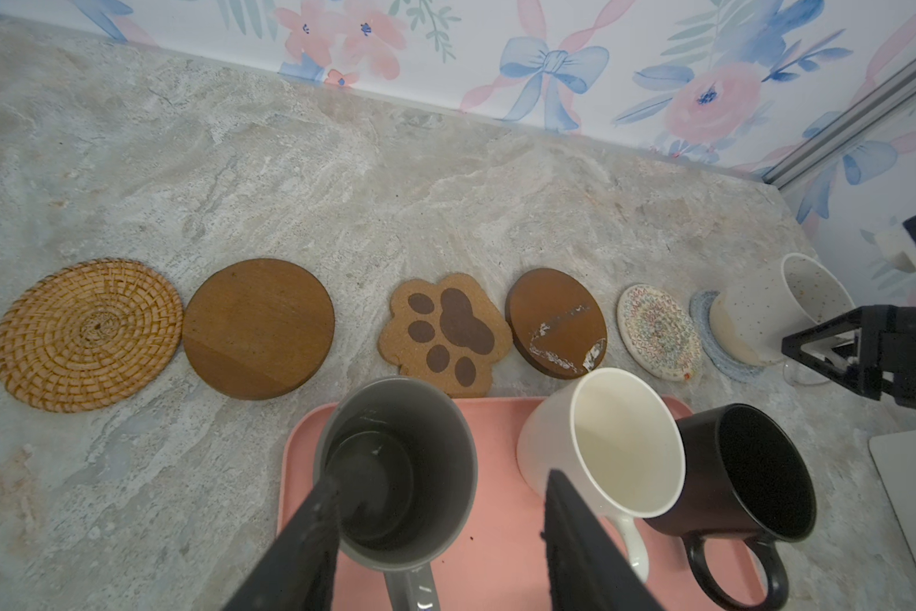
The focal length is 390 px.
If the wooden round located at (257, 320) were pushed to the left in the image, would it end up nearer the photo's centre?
No.
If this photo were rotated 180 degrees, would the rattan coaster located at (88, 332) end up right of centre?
Yes.
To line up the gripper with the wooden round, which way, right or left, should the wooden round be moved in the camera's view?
Right.
